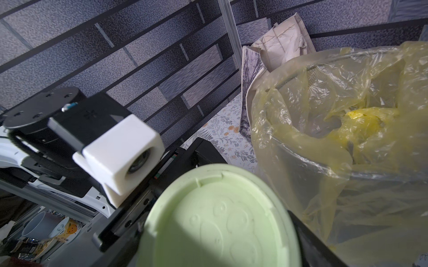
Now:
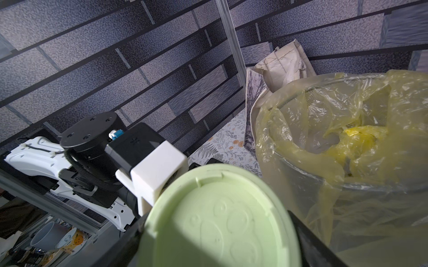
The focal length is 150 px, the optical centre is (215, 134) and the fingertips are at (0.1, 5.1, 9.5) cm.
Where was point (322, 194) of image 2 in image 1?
[325, 184]
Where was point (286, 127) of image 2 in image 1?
[285, 110]
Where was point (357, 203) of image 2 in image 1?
[365, 193]
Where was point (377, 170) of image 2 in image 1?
[387, 155]
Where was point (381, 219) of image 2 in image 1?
[389, 210]
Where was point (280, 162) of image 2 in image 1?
[278, 148]
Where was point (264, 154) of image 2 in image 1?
[260, 139]
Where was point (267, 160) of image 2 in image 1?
[263, 146]
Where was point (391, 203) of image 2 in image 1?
[406, 193]
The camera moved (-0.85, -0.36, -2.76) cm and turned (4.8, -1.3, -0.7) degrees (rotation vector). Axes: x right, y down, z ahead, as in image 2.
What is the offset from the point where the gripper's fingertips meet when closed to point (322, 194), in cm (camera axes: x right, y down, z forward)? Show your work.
Same point in image 1: (325, 184)
Lens distortion: small
Without the rotation = (325, 184) rotated by (-4.8, 1.3, 0.7) degrees = (333, 201)
Parallax in x = 333 - 322 = 11 px
Pixels from centre = 333 - 215 = 118 px
Depth = (focal length * move right - pixels from centre * move ahead) / parallax = (150 * (-0.85) - 118 * (-2.76)) / 11 = (-127.5 - (-325.68)) / 11 = 198.18 / 11 = 18.0 cm
Right of the camera ~ 12.8 cm
Down from the camera ~ 6.7 cm
From the fingertips = (right, down, depth) - fingertips = (12.8, 6.7, 18.0) - (0.1, 5.1, 9.5) = (12.7, 1.6, 8.5) cm
Between the fingers? no
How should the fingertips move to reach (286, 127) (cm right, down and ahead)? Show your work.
Same point in image 1: (285, 110)
Lens distortion: small
Without the rotation = (285, 110) rotated by (-4.8, 1.3, 0.7) degrees = (289, 123)
Parallax in y = 123 - 127 = -4 px, too small to triangulate
Depth ~ 27.6 cm
Right of the camera = (x - centre x) * depth / focal length = (286 - 215) * 27.6 / 150 = 13.1 cm
Down from the camera = (y - centre y) * depth / focal length = (127 - 134) * 27.6 / 150 = -1.3 cm
From the fingertips = (right, down, depth) - fingertips = (13.1, -1.3, 27.6) - (0.1, 5.1, 9.5) = (13.0, -6.4, 18.1) cm
Between the fingers? no
